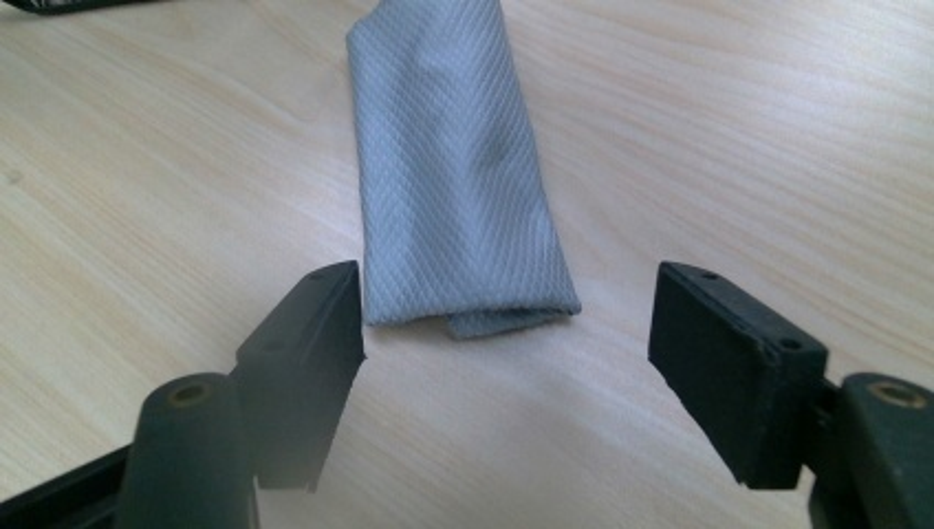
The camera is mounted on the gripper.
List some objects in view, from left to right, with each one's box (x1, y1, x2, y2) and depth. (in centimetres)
black plastic object: [0, 447, 130, 529], 7.0 cm
black plastic object: [115, 375, 258, 529], 6.4 cm
black plastic object: [231, 262, 366, 489], 8.2 cm
gray folded cloth: [348, 0, 582, 337], 14.8 cm
black plastic object: [650, 262, 828, 489], 8.7 cm

